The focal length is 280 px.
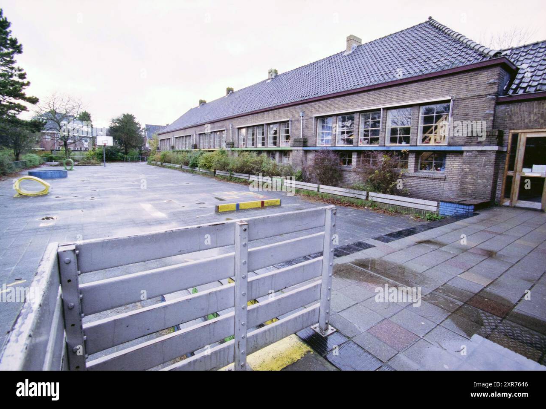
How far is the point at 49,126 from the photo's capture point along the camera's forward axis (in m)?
42.4

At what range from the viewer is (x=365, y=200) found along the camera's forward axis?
11263 mm

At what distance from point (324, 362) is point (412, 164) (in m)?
11.6

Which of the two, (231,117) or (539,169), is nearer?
(539,169)

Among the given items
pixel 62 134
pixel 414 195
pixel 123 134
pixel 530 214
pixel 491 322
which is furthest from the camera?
pixel 123 134

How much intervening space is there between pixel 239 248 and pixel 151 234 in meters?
0.65

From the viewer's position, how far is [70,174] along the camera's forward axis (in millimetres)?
23396

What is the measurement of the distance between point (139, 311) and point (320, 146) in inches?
616

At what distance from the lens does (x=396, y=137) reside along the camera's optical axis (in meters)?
13.0

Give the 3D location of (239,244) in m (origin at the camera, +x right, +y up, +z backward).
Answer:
(-0.26, -0.31, -2.16)

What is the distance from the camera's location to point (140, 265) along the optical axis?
4980 millimetres

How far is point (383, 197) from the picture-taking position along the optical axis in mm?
10733

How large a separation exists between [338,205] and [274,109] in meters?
11.6

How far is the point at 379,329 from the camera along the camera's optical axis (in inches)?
121

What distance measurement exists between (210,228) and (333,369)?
168 centimetres

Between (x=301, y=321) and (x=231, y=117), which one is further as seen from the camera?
(x=231, y=117)

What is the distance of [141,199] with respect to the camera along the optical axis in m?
11.8

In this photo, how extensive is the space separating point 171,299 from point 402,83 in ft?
43.3

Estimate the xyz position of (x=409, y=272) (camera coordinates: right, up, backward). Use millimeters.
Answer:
(2263, -1120, -4590)

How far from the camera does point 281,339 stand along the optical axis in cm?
282

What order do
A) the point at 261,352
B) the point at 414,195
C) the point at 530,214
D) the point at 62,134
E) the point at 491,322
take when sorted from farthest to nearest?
the point at 62,134
the point at 414,195
the point at 530,214
the point at 491,322
the point at 261,352

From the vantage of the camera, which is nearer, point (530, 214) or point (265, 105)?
point (530, 214)

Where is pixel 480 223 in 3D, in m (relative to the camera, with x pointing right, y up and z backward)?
(5.84, -0.52, -7.83)
